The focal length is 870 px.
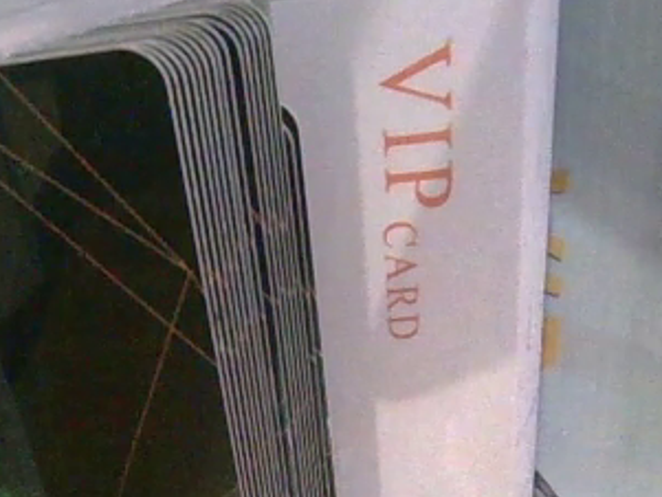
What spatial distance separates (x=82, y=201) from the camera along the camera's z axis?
62 mm

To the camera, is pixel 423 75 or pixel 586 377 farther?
pixel 586 377

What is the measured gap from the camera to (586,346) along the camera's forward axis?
11.0cm

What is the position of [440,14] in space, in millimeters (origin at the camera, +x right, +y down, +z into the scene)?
(9, -21, 82)

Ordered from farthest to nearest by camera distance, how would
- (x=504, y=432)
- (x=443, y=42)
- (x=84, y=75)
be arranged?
(x=504, y=432) → (x=443, y=42) → (x=84, y=75)

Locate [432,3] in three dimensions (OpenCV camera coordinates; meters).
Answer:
(0.008, -0.021, 0.082)

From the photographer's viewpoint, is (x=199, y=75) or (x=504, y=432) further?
(x=504, y=432)

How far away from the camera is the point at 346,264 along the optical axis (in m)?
0.09

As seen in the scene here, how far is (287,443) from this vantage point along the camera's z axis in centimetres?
8.1

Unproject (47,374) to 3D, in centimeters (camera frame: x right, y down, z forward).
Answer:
(-2.3, 1.0, 6.6)

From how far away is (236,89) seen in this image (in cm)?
6.7

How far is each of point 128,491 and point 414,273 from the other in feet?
0.12

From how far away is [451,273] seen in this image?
94mm

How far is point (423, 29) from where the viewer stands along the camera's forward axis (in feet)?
0.27

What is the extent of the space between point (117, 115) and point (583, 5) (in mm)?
62

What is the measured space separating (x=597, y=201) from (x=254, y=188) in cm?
5.0

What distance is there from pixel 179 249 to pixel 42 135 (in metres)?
0.01

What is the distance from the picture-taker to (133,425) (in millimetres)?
70

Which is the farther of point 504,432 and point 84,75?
point 504,432

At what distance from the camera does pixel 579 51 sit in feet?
0.34

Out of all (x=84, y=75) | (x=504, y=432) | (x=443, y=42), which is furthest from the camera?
(x=504, y=432)

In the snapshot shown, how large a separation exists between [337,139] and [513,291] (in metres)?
0.03

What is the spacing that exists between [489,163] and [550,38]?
14 millimetres
